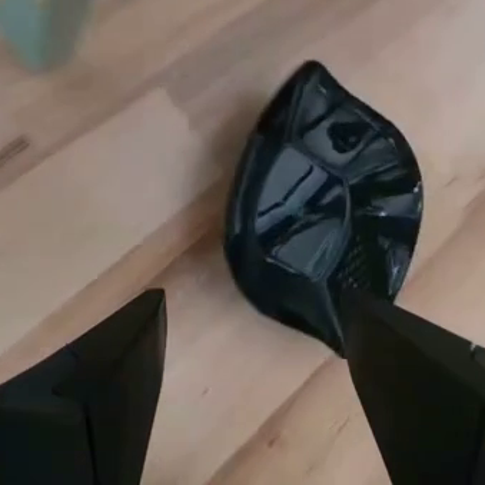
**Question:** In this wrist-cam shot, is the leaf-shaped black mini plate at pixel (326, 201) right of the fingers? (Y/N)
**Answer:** Y.

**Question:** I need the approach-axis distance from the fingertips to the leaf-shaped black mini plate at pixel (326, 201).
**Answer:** I'd say 0.067 metres.

